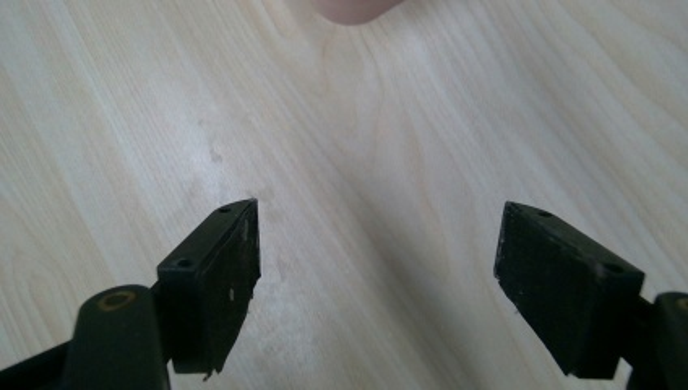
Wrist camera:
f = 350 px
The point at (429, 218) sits 15 centimetres from the camera.
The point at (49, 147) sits 17 centimetres from the camera.
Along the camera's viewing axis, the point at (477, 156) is 15 centimetres out.
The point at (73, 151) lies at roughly 17 centimetres from the camera.
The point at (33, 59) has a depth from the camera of 17 centimetres.
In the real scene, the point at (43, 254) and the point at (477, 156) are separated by 21 centimetres, point to point.
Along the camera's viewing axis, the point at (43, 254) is 17 centimetres out.
